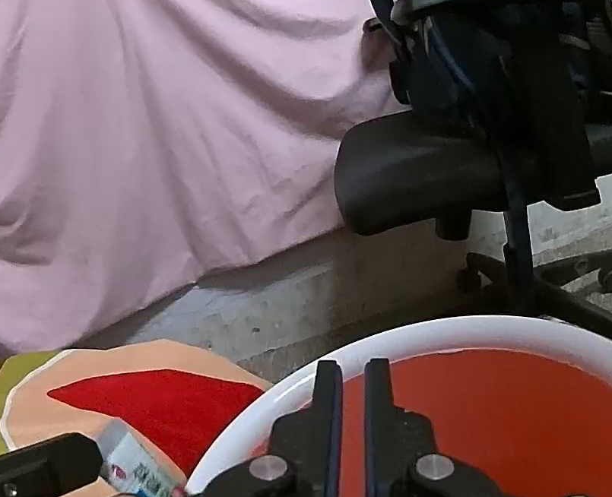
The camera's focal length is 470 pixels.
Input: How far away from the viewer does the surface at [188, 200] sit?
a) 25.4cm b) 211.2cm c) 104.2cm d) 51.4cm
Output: c
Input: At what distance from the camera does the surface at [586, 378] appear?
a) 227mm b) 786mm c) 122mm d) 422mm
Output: a
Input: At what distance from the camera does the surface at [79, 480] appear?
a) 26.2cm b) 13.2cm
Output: b
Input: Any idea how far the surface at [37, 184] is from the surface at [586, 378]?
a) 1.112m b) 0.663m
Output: a
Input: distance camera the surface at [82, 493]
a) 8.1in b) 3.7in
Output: a
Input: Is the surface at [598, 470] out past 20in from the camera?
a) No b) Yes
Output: a
